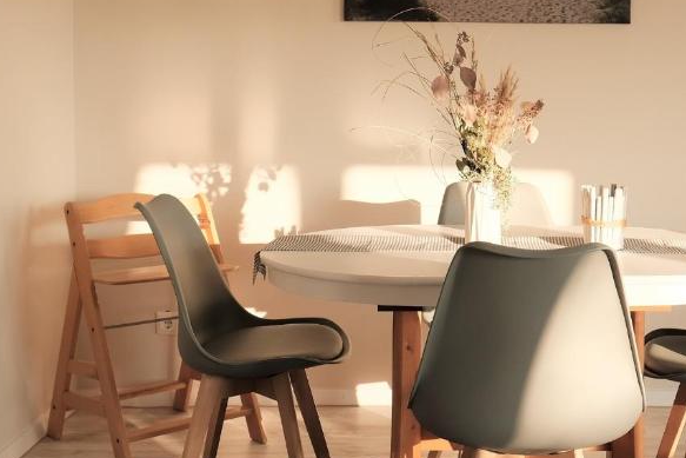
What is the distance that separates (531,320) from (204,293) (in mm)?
1292

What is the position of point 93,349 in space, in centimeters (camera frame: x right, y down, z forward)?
(-81, 39, 350)

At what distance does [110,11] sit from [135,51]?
0.18 metres

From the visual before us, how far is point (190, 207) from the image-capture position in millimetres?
3829

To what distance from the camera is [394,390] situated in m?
2.81

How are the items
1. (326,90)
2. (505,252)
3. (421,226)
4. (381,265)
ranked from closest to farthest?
1. (505,252)
2. (381,265)
3. (421,226)
4. (326,90)

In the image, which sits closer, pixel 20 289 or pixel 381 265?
pixel 381 265

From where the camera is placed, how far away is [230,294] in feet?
10.5

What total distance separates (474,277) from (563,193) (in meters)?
1.98

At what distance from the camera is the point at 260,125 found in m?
4.01

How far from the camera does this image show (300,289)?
2.51 meters

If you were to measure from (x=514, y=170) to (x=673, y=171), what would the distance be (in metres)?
0.62

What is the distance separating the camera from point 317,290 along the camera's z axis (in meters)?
2.47

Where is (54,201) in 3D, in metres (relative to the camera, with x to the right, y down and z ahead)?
(-1.05, -0.10, 3.89)

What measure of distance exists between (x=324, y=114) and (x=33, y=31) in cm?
108

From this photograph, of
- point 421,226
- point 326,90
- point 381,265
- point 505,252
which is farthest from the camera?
point 326,90

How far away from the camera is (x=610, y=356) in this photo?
213 centimetres

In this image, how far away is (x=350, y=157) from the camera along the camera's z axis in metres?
4.00

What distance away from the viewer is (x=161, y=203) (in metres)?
2.97

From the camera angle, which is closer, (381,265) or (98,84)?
(381,265)

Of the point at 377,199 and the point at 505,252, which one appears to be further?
the point at 377,199

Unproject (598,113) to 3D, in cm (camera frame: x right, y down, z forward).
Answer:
(99, -45, 390)

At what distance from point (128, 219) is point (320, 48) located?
988 millimetres
